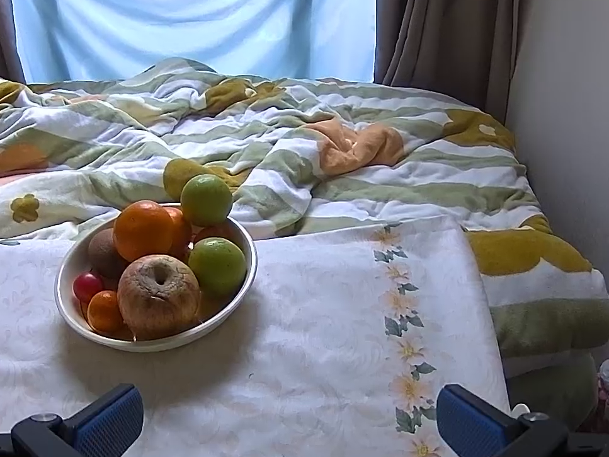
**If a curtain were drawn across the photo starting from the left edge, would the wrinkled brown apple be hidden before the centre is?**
yes

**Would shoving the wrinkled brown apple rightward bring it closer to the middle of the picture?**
yes

